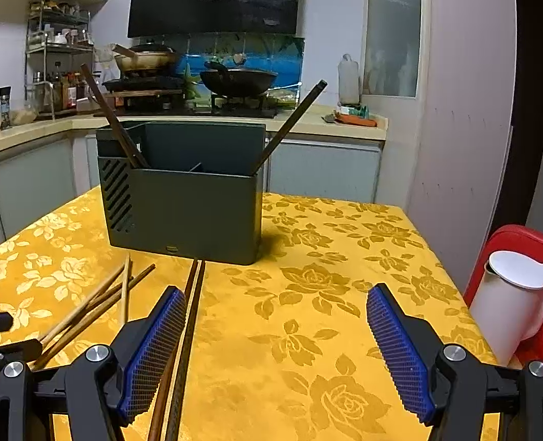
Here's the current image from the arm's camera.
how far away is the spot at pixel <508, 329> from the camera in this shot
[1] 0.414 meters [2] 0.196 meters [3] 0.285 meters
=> [1]
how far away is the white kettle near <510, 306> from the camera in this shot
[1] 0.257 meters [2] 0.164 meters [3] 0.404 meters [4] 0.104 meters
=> [3]
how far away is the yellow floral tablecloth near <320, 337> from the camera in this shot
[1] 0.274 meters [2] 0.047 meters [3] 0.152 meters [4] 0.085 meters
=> [1]
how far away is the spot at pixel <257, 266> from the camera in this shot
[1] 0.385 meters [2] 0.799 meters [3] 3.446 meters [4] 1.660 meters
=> [1]
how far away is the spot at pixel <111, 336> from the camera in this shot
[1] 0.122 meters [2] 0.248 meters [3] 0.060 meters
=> [2]
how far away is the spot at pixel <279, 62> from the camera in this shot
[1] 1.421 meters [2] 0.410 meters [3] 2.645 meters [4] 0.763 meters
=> [1]
